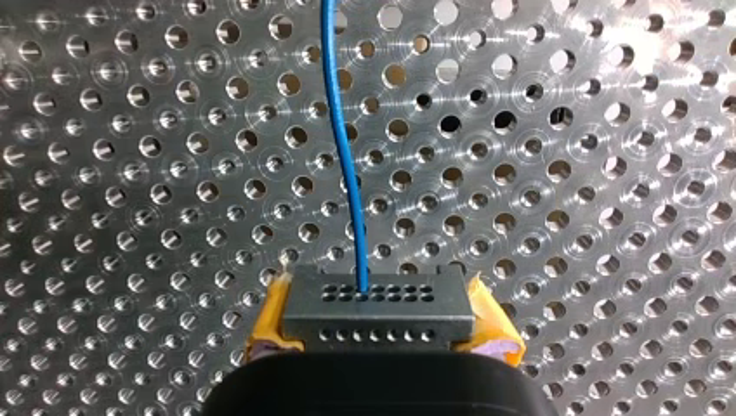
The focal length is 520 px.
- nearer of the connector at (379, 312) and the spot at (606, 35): The connector at (379, 312).
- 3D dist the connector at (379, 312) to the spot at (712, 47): 160 mm.
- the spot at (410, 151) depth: 203 mm.
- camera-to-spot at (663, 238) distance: 206 mm.
